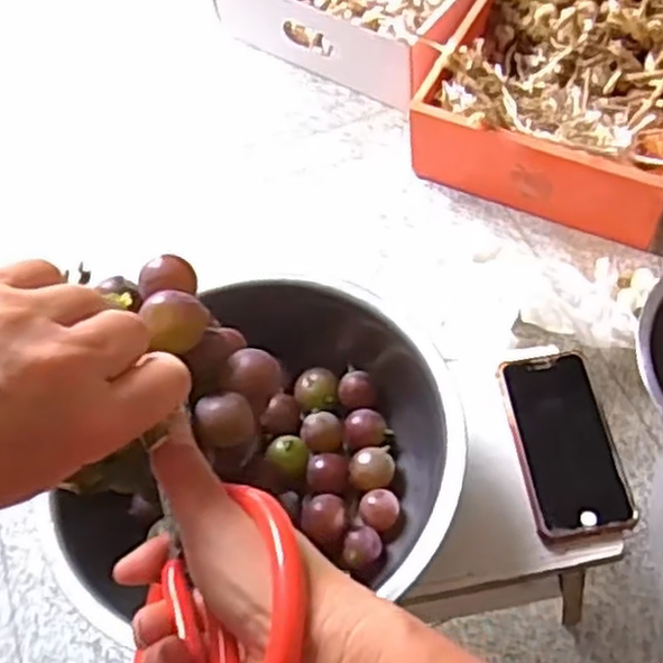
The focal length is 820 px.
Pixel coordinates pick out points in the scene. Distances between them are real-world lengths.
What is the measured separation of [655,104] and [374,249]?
36.6cm

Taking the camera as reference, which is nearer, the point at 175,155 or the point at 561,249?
the point at 561,249

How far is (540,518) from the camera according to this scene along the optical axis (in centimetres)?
54.5

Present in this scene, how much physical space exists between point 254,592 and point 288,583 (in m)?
0.015

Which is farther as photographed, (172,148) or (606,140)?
(172,148)

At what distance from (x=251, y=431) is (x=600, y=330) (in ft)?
1.611

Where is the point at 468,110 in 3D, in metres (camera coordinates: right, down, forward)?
(0.151, -0.243, 0.897)

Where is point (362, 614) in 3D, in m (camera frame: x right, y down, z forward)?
(0.010, 0.090, 0.262)

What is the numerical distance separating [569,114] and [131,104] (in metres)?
0.580

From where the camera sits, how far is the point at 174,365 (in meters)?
0.306

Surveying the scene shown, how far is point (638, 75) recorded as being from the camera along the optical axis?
0.948 m

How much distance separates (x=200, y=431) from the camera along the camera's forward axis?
1.315 feet

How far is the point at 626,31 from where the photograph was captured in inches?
36.41

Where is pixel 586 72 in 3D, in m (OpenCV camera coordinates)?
(0.306, -0.311, 0.965)

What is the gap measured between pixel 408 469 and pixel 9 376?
35.7 cm

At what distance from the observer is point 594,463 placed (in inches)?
22.22

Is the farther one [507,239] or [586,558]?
[507,239]

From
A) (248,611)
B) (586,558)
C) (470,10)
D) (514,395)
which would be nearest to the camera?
(248,611)

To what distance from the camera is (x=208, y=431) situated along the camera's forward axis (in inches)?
15.81

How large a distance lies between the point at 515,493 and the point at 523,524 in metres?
0.023

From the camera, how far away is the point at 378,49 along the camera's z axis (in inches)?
42.78

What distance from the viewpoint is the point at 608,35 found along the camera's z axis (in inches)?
36.94

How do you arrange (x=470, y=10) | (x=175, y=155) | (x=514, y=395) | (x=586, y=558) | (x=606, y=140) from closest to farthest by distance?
1. (x=586, y=558)
2. (x=514, y=395)
3. (x=606, y=140)
4. (x=470, y=10)
5. (x=175, y=155)
